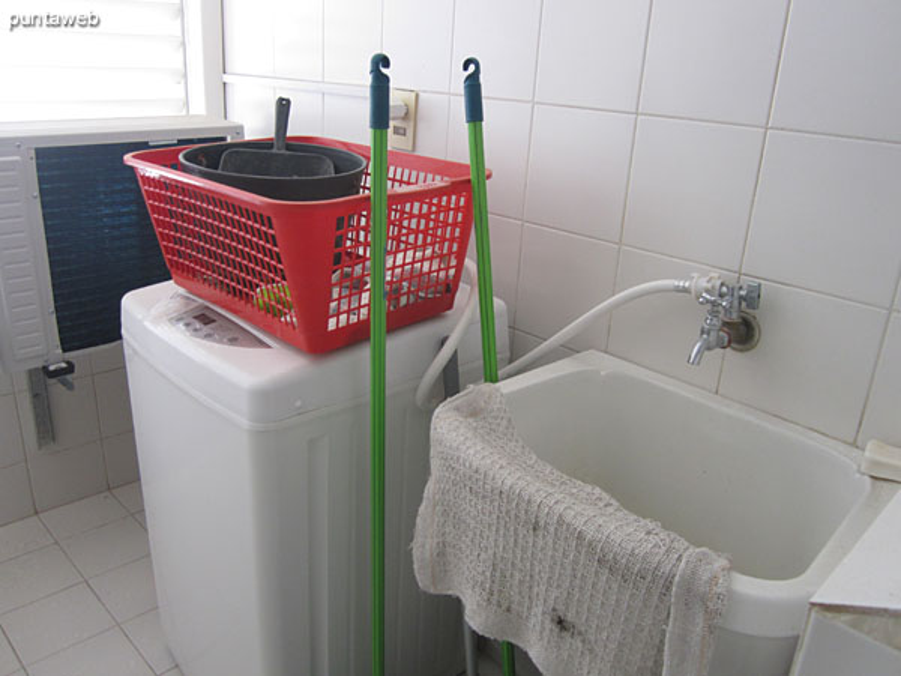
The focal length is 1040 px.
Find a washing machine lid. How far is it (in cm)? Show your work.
Location: (272, 362)
Endpoints: (125, 347), (503, 359)
Size in pixels = √((503 − 125)² + (359 − 347)²) = 378 px
Actual size ≈ 58.8 cm
Distance from the camera = focal length × actual size ÷ size in pixels = 1040 × 58.8 ÷ 378 = 161.8 cm
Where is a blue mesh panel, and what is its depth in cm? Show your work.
Location: (95, 236)
Endpoints: (93, 346), (96, 144)
Size in pixels = √((96 − 93)² + (346 − 144)²) = 202 px
Actual size ≈ 41.5 cm
Distance from the camera = focal length × actual size ÷ size in pixels = 1040 × 41.5 ÷ 202 = 213.7 cm
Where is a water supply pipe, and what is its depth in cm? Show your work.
Location: (563, 332)
Endpoints: (425, 371), (717, 275)
Size in pixels = √((717 − 425)² + (371 − 275)²) = 307 px
Actual size ≈ 49.0 cm
Distance from the camera = focal length × actual size ÷ size in pixels = 1040 × 49.0 ÷ 307 = 166.0 cm
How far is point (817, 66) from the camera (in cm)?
151.7
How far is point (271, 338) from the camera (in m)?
1.64
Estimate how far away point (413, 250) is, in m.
1.64
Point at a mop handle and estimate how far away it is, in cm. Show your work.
Location: (481, 211)
Endpoints: (472, 57), (493, 382)
Size in pixels = √((493 − 472)² + (382 − 57)²) = 326 px
Actual size ≈ 49.6 cm
Distance from the camera = focal length × actual size ÷ size in pixels = 1040 × 49.6 ÷ 326 = 158.2 cm
